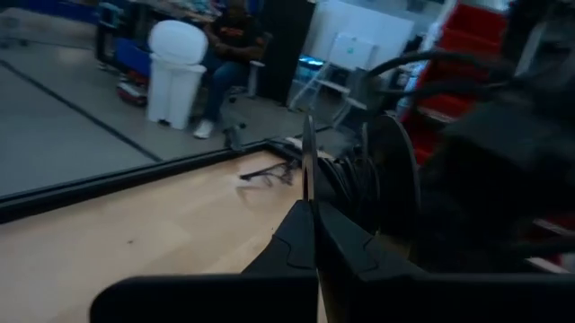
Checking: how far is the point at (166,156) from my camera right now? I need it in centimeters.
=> 218
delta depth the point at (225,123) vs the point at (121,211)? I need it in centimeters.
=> 279
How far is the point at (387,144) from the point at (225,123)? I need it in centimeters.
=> 313
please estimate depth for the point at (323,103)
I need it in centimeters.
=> 442
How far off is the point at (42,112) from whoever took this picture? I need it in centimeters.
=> 216
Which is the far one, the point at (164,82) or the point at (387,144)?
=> point at (164,82)
